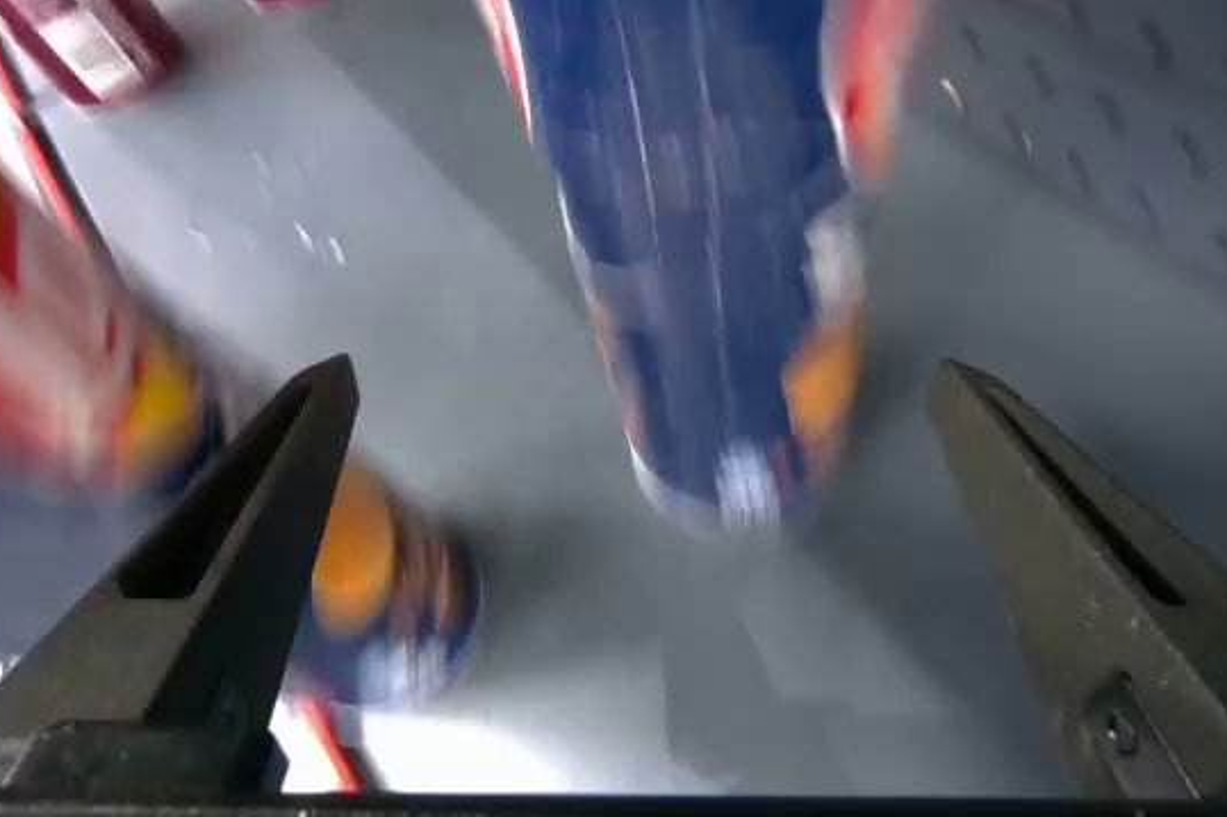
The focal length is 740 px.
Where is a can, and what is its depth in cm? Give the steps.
Location: (390, 615)
Edge pixels: (365, 702), (419, 512)
Apparent size = sqrt((419 - 365)^2 + (702 - 512)^2) = 198 px
Real size: about 4.9 cm
Depth = focal length * real size / apparent size = 740 * 4.9 / 198 = 18.3 cm
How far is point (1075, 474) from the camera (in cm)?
9.1
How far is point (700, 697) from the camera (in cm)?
19.9
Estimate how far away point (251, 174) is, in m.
0.34
